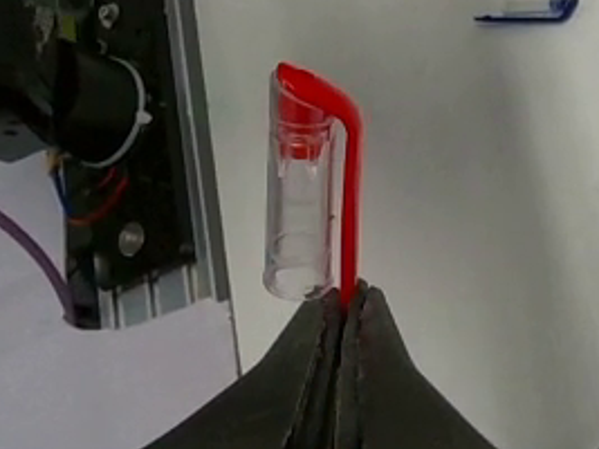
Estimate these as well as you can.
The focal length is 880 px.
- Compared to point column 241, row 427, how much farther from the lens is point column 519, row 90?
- Around 30.2 centimetres deeper.
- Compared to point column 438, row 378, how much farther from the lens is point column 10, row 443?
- Around 17.1 centimetres deeper.
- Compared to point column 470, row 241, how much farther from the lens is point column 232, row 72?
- Around 11.2 centimetres deeper.
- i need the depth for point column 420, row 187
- It's roughly 41.3 centimetres from the lens.
